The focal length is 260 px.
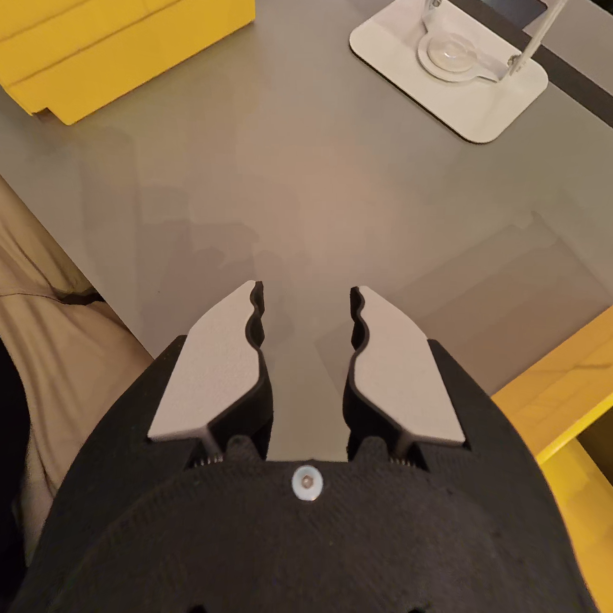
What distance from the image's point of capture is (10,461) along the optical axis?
19.1 cm

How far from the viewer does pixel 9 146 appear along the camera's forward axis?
27.1 cm

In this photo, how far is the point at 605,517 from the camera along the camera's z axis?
0.708 feet

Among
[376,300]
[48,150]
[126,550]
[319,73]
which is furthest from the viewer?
[319,73]

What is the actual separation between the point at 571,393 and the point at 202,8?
1.597 feet

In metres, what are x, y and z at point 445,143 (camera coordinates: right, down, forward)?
(0.164, -0.193, 0.304)

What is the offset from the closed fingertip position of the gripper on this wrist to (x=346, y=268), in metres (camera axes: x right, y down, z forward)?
(0.040, -0.028, 0.117)

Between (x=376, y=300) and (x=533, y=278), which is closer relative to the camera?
(x=376, y=300)

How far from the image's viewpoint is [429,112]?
312mm

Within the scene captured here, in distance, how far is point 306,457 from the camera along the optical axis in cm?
21.7

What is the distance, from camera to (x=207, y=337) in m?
0.089

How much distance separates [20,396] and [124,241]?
0.508 ft

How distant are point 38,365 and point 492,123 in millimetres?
545

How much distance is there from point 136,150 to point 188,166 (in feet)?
0.194

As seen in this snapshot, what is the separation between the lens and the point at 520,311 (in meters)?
0.259

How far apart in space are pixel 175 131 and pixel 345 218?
0.703ft

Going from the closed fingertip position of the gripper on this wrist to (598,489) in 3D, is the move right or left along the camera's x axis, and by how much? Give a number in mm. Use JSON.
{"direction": "right", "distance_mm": 250}

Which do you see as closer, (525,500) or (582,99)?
(525,500)

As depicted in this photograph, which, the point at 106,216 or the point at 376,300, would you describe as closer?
the point at 376,300

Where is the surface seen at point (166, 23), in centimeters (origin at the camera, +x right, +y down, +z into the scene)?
(-14.6, -29.5, 26.8)

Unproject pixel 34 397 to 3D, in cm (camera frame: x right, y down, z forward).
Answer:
(-23.4, 7.8, 22.1)

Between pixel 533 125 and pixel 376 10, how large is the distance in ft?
0.851

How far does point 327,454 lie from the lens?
218 millimetres

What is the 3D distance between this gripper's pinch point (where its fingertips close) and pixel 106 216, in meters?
0.246

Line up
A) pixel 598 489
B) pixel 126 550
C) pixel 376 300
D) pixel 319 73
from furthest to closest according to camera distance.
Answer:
pixel 319 73 → pixel 598 489 → pixel 376 300 → pixel 126 550

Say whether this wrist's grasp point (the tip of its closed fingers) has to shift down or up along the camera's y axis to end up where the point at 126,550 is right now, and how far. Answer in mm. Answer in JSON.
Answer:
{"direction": "down", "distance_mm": 49}

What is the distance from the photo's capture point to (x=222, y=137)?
0.947 feet
